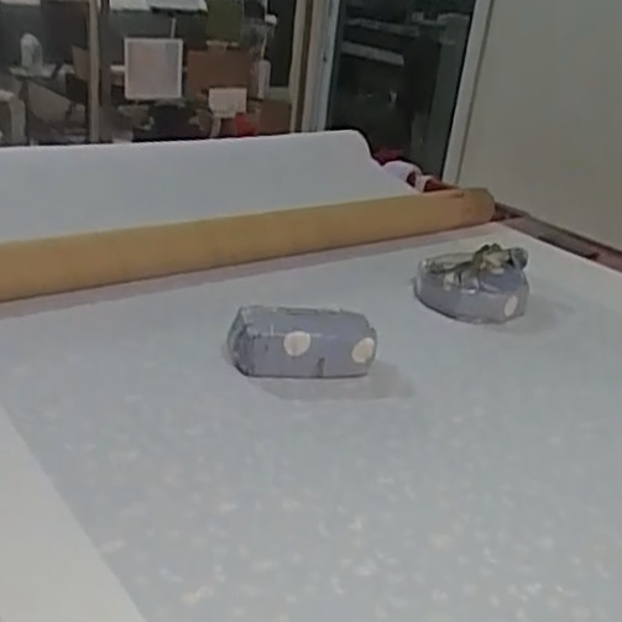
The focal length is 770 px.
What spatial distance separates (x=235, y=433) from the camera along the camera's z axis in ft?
3.67

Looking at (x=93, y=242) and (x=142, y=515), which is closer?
(x=142, y=515)

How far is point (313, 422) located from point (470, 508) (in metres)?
0.28

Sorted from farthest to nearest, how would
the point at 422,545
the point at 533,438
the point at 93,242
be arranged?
the point at 93,242 → the point at 533,438 → the point at 422,545

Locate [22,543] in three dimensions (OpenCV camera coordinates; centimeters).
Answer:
(-33.7, 27.2, 88.5)

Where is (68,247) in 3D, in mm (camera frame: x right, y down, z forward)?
(-474, -123, 1506)

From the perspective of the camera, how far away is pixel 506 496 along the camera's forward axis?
3.473 ft

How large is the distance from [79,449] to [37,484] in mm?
89

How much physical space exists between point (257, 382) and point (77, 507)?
40.5 centimetres

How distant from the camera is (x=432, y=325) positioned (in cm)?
159.7

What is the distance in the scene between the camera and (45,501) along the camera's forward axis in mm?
957

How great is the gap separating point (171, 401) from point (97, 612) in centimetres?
44.7

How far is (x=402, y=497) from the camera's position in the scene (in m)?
1.04

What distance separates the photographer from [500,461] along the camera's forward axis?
3.724 ft

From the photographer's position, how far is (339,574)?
34.29 inches

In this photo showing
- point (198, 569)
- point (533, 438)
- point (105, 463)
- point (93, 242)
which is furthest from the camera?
point (93, 242)

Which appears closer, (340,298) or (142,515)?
(142,515)

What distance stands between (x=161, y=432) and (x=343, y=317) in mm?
378

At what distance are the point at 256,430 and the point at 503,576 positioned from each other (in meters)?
0.41

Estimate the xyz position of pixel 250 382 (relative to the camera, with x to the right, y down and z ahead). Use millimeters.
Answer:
(-101, 120, 1274)

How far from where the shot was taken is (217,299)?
1521 millimetres

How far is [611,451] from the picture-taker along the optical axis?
1.21 metres

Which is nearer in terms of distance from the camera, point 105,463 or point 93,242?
point 105,463
